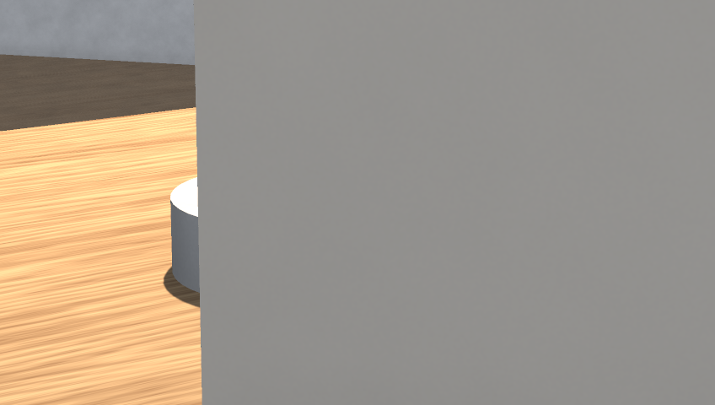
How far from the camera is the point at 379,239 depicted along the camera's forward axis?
0.232 m

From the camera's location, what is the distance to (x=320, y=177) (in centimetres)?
23.2

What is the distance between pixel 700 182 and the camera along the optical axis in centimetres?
21.7

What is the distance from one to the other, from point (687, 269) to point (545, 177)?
0.024 m

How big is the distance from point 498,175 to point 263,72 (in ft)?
0.122

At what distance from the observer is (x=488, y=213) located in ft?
0.743

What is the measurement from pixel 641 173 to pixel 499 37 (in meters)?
0.027

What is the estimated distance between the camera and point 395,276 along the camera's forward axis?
0.764ft

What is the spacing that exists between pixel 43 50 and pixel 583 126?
13.111 ft

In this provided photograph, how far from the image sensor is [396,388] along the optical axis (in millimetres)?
238

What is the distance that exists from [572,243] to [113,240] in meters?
0.215

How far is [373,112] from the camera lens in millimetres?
227

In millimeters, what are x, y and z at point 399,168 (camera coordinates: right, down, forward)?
(6, -5, 228)

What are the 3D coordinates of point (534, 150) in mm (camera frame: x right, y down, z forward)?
(25, -7, 222)

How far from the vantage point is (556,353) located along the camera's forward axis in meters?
0.230

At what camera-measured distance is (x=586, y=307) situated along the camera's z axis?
226mm

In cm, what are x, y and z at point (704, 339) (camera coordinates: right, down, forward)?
(4.9, 1.9, 22.3)
